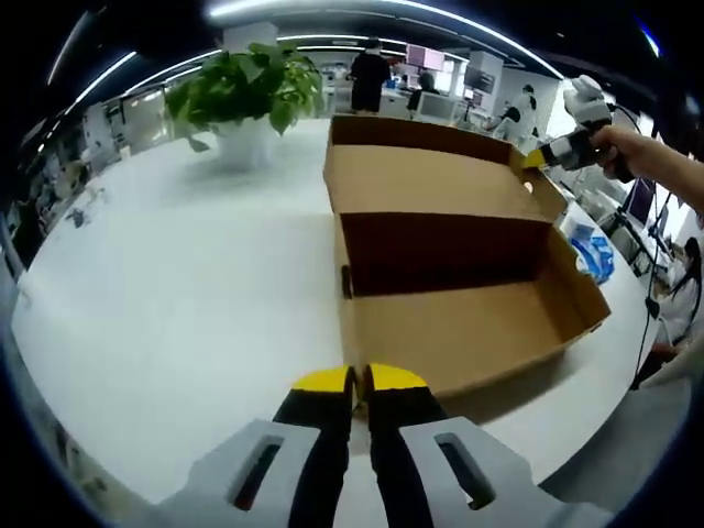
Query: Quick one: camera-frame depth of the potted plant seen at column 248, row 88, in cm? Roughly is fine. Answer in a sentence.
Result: In camera coordinates, the potted plant seen at column 248, row 88 has a depth of 29 centimeters.
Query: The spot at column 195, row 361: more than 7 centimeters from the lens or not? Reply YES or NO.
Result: YES.
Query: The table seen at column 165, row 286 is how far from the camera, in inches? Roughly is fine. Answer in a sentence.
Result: The z-distance from the camera to the table seen at column 165, row 286 is 9 inches.
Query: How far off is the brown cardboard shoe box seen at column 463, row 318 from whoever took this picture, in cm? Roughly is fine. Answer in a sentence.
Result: The brown cardboard shoe box seen at column 463, row 318 appears at a camera distance of 22 centimeters.
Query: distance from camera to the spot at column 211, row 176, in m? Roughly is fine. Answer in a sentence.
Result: The estimated depth of the spot at column 211, row 176 from the camera is 0.44 meters.
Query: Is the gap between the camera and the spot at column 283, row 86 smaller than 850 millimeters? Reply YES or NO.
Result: YES.
